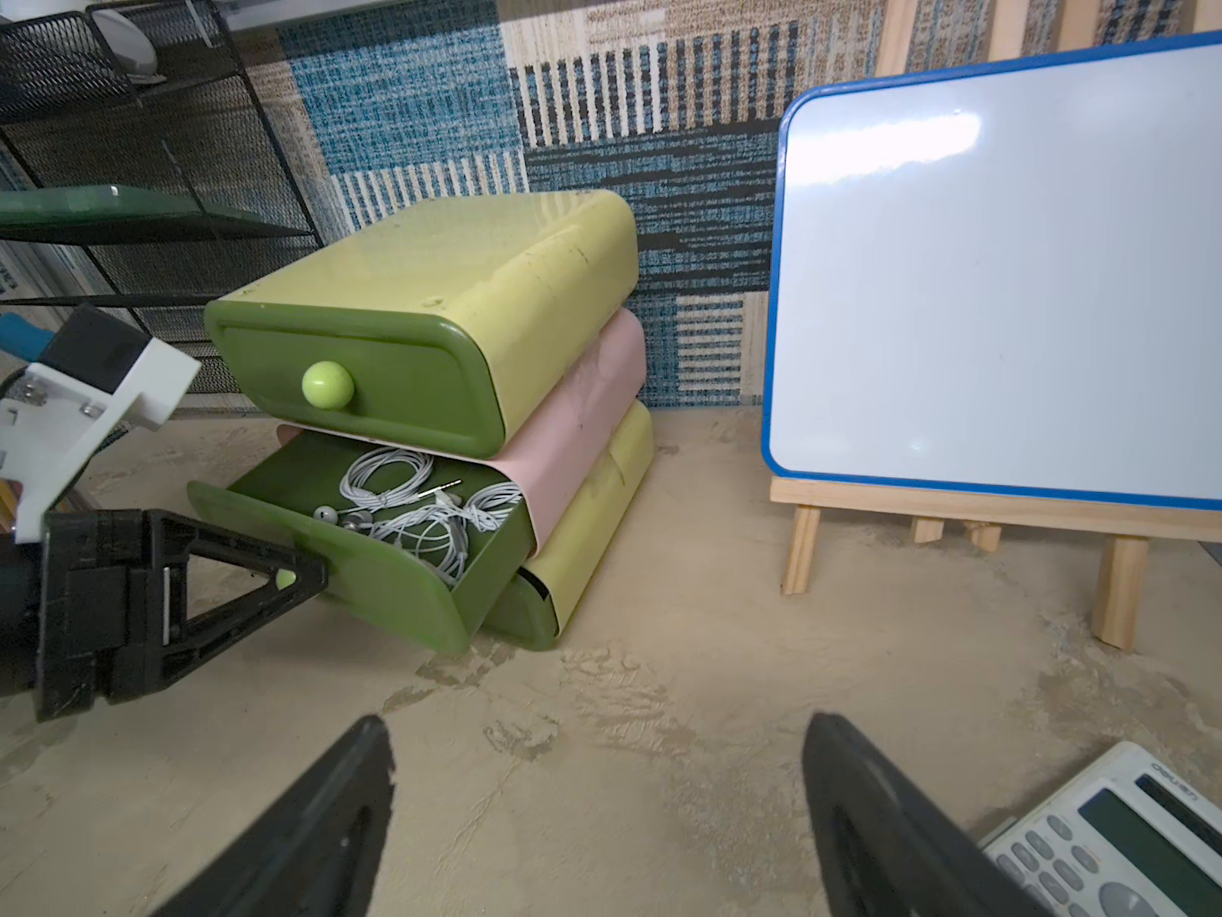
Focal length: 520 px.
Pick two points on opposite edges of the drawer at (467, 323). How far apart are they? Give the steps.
Real size ≈ 25.6 cm
Opposite edges: (275, 415), (635, 243)
Size in pixels = √((635 − 275)² + (415 − 243)²) = 399 px
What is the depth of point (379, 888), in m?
0.27
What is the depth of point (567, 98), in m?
0.47
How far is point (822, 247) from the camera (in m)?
0.30
